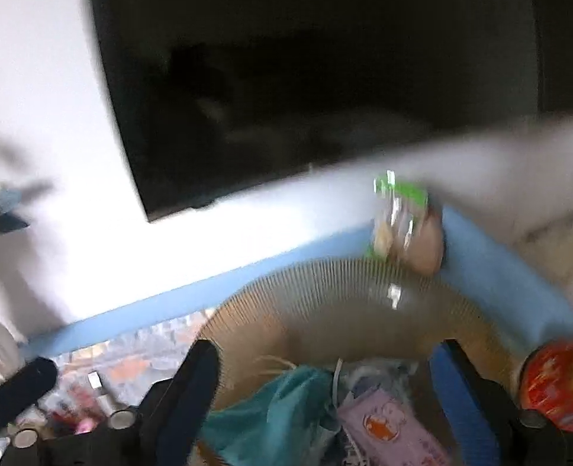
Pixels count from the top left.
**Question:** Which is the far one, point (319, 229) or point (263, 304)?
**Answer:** point (319, 229)

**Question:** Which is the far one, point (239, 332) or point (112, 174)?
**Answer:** point (112, 174)

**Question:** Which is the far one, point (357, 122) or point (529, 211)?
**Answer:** point (529, 211)

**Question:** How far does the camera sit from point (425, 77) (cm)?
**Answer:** 36.8 cm

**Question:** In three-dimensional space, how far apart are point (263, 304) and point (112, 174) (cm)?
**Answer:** 25.1 cm

